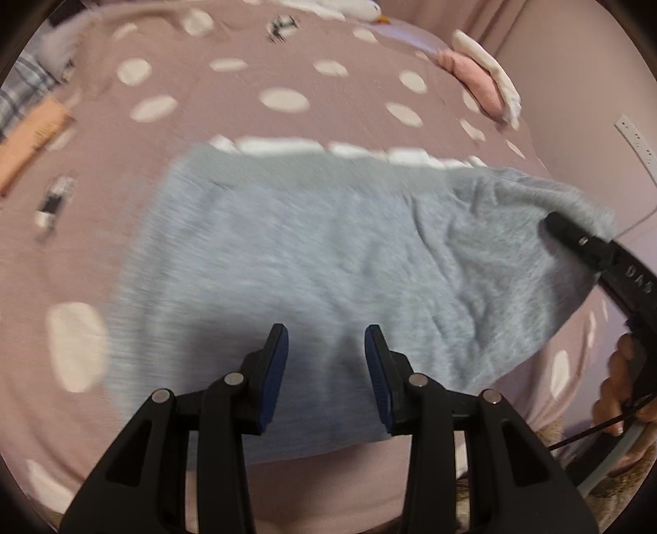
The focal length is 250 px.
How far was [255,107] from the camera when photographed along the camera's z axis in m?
0.27

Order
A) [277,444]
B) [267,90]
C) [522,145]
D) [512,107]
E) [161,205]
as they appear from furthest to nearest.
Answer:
[522,145] → [512,107] → [267,90] → [161,205] → [277,444]

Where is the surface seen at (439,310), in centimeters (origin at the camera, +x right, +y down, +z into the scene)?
(8.2, 3.1, 17.3)

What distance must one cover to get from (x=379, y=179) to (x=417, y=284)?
10.7cm

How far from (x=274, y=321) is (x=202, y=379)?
5.7 cm

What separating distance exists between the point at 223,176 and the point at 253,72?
290mm

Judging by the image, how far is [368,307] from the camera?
0.17 metres

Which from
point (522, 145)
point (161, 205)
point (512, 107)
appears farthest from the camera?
point (522, 145)

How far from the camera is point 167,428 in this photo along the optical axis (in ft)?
0.17

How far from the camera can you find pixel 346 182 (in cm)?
21.7

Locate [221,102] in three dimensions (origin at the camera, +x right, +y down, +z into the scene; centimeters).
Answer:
(-14.3, -22.1, 26.0)

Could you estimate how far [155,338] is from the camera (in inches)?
4.86

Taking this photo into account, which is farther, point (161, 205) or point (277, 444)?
point (161, 205)

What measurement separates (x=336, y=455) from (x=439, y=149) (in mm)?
390

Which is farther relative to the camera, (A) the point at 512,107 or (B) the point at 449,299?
(A) the point at 512,107

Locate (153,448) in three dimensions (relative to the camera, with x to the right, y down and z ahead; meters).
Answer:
(-0.046, 0.047, 0.041)

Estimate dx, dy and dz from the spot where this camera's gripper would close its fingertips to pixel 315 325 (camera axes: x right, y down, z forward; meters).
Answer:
(-0.008, 0.000, 0.025)

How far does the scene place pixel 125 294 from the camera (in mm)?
132

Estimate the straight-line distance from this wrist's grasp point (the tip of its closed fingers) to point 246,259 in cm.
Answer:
8.0

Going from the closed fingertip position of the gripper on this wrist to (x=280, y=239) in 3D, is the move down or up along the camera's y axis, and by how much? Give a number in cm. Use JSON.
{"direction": "up", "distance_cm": 5.6}

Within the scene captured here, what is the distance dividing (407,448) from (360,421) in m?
0.05

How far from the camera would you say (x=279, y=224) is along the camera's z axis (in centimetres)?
18.7

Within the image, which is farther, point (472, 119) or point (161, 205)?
point (472, 119)

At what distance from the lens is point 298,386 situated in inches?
5.23

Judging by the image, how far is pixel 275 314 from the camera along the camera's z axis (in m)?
0.15

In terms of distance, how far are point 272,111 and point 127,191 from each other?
198mm

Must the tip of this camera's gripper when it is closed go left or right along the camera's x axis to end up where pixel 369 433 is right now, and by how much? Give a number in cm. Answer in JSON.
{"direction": "right", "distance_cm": 2.4}
